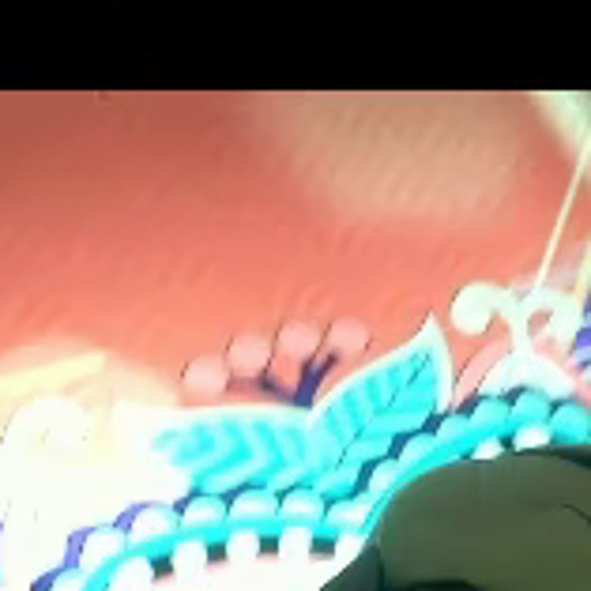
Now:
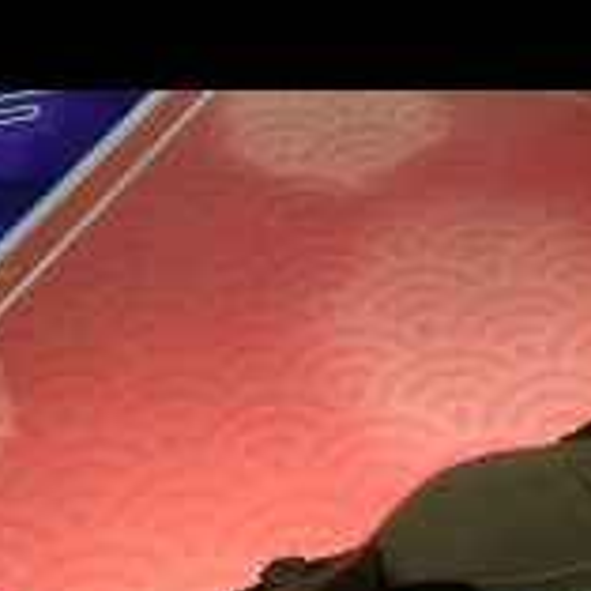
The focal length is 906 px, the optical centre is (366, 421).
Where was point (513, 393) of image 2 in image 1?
[281, 195]
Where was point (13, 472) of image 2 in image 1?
out of view
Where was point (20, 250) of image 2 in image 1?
out of view
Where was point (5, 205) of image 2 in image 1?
out of view
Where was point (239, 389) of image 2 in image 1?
[36, 185]
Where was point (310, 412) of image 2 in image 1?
[103, 207]
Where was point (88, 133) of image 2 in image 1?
out of view
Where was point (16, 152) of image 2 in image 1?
out of view
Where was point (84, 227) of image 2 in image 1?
out of view
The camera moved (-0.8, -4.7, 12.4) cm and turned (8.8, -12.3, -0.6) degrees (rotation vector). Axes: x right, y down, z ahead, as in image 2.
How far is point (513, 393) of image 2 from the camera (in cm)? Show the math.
Same point in image 1: (281, 195)
Lens distortion: small
Without the rotation = (281, 195) rotated by (-8.8, 12.3, 0.6) degrees = (478, 339)
Parallax in y = 339 - 393 = -54 px
Pixels from centre = 339 - 421 = -82 px
Depth = (focal length * move down - pixels from centre * move ahead) / parallax = (906 * (-4.7) - (-82) * 12.4) / (-54) = (-4258.2 - (-1016.8)) / (-54) = -3241.4 / (-54) = 60.0 cm
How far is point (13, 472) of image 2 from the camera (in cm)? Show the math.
Same point in image 1: out of view, so can't triangulate
Depth by eye ~ 56.5 cm
